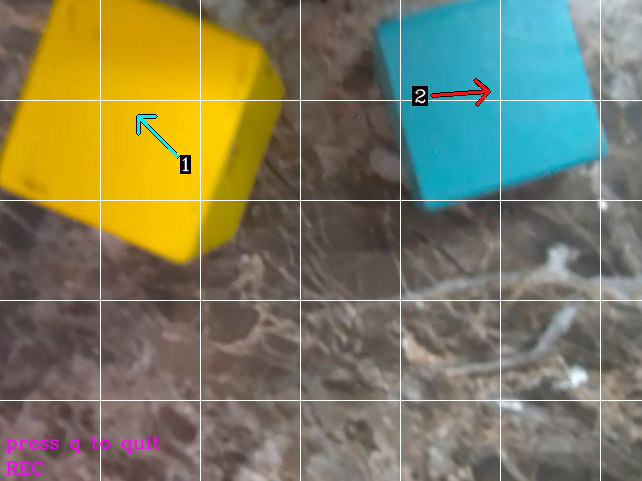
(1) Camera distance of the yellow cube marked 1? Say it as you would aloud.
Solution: seven centimetres
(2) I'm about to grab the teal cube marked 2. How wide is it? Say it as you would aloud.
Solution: three centimetres
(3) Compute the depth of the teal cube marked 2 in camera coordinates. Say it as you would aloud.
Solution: nine centimetres
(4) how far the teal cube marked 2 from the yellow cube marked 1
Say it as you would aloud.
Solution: five centimetres
